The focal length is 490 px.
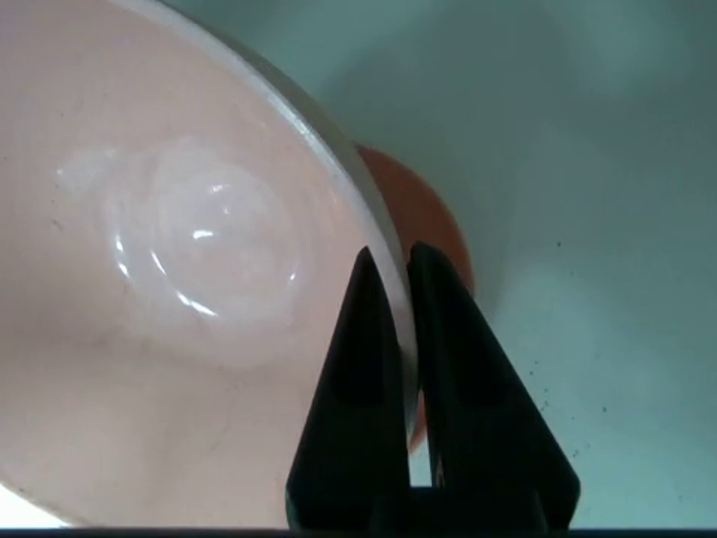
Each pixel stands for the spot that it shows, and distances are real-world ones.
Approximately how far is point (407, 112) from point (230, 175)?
12.3cm

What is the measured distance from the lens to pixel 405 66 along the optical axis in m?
0.259

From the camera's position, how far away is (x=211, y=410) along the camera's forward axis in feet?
0.546

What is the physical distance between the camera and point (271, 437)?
156 mm

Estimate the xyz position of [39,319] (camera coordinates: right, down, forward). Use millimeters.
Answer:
(-109, 17, 167)

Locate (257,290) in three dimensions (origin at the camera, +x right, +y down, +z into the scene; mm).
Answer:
(-34, 7, 163)

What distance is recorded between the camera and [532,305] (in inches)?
7.26

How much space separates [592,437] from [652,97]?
15.9 centimetres

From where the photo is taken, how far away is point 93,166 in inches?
6.23

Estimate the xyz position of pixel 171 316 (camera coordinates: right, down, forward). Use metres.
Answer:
(-0.067, 0.017, 0.174)

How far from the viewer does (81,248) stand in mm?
169

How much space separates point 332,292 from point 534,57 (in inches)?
7.12

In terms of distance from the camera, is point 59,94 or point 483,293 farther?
point 483,293

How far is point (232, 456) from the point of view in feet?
0.518

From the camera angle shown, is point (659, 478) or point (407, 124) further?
point (407, 124)

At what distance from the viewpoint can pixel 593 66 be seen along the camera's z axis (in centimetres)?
23.6

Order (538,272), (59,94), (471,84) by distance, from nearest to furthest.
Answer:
1. (59,94)
2. (538,272)
3. (471,84)

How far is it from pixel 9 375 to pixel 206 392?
0.063 m

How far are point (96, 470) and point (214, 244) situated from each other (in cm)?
8.2

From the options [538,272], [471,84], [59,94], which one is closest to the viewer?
[59,94]

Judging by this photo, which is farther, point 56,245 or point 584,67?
point 584,67

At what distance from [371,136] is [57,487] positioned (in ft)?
0.620

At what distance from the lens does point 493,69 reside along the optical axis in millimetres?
247
